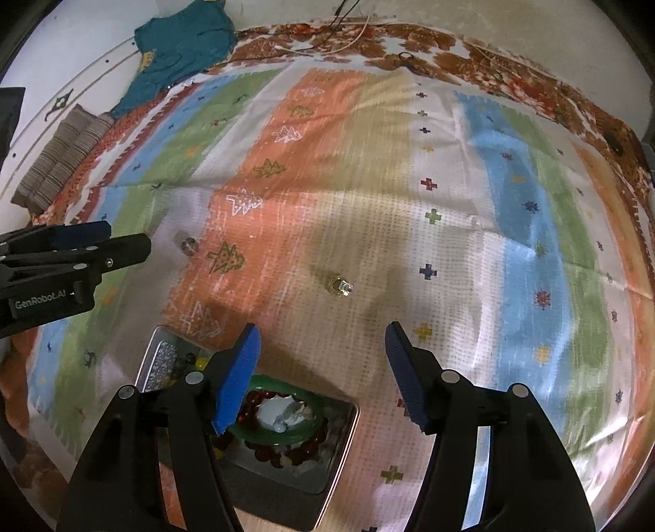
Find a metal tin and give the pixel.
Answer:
(346, 425)

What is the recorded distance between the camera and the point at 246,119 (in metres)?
0.337

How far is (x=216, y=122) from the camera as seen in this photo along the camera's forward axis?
1.129 ft

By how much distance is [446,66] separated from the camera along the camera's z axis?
0.428 meters

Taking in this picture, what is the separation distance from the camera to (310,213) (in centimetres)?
24.2

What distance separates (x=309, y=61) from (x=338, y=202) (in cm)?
46.7

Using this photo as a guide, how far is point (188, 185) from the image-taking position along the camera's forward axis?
0.871 feet

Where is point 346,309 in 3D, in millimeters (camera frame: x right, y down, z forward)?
(16, 34, 208)

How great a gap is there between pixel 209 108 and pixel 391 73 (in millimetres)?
374

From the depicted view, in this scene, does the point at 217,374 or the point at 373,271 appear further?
the point at 373,271

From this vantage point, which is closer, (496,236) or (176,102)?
(496,236)

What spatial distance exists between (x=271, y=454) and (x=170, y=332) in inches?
4.65

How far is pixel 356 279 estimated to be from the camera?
0.217 m

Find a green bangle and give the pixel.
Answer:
(282, 434)

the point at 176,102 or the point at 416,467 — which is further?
the point at 176,102

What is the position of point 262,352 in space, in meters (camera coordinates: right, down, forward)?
(-0.053, 0.070, 0.196)

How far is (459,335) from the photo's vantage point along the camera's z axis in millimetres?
183

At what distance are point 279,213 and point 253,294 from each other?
8.4 cm

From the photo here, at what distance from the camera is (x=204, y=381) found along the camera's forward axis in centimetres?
7.3
